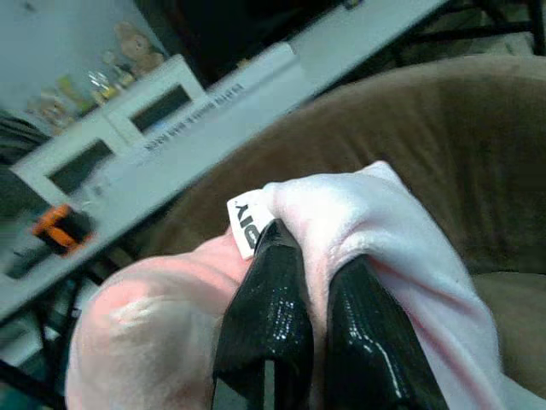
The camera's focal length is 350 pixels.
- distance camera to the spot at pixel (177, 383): 6.5 centimetres
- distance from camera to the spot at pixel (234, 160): 65.9 centimetres
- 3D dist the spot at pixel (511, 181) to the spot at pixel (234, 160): 45.0 centimetres
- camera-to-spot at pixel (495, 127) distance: 50.8 centimetres
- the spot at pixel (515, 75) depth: 50.7 centimetres
